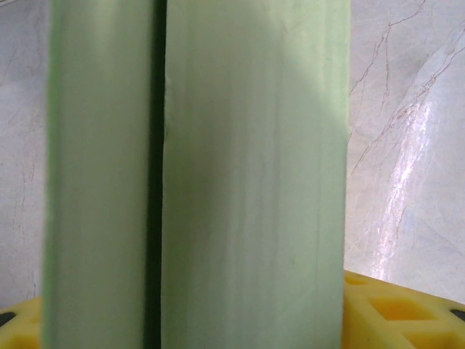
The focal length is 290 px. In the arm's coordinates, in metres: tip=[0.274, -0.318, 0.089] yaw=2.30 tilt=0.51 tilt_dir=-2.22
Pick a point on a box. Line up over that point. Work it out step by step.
Box: pixel (247, 174)
Where the gripper would land: (230, 283)
Error right in the image: about 0.007 m
Error up in the image: about 0.034 m
Image right, in the arm's axes = (cos(yaw), sin(yaw)) = (cos(2.30), sin(2.30)) = (-0.666, 0.746)
Image up, in the arm's axes = (-sin(yaw), cos(yaw)) = (-0.746, -0.666)
Move = error right * image right + error up * image up = 0.007 * (-0.666, 0.746) + 0.034 * (-0.746, -0.666) = (-0.030, -0.017) m
Target = tip + move = (0.274, -0.318) + (-0.030, -0.017) = (0.244, -0.335) m
Distance to move = sqrt((-0.030)^2 + (-0.017)^2) = 0.034 m
Lined up before the move (within 0.02 m)? 0.034 >= 0.02, so no
